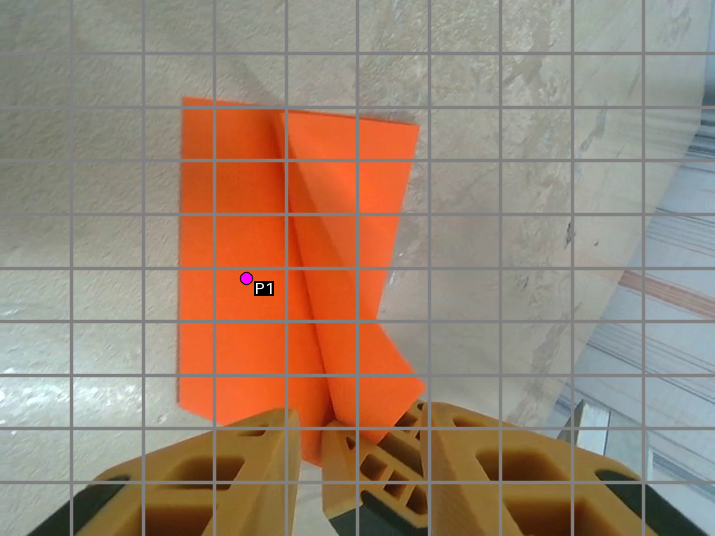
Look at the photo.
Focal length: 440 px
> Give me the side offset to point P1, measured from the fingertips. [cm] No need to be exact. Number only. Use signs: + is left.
4
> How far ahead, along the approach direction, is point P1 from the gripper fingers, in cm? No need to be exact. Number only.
6
